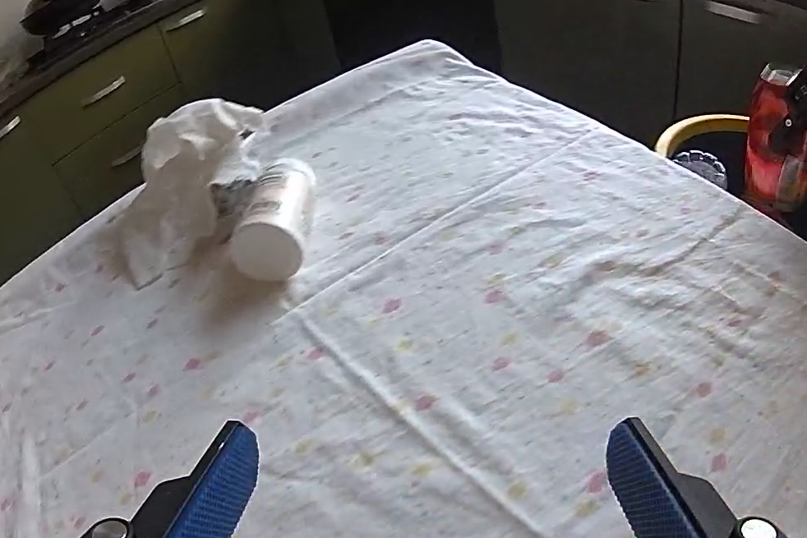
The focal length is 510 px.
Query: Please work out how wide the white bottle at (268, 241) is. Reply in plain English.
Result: Roughly 0.04 m.
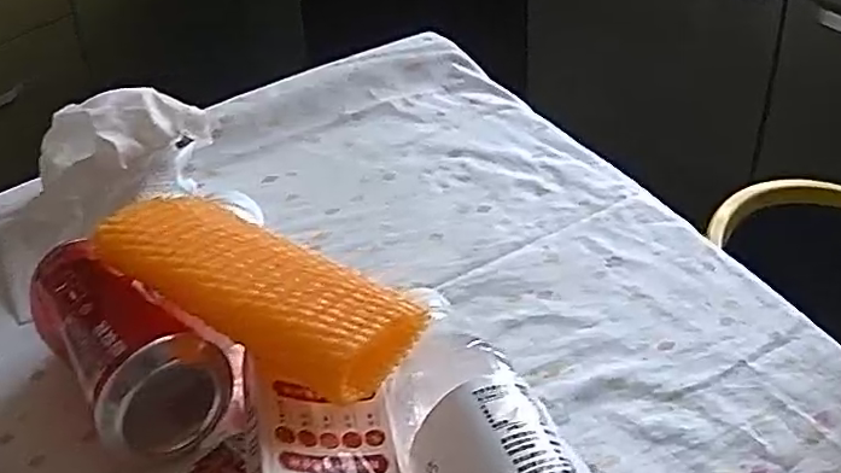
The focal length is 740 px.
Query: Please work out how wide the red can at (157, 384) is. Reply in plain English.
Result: Roughly 0.05 m.
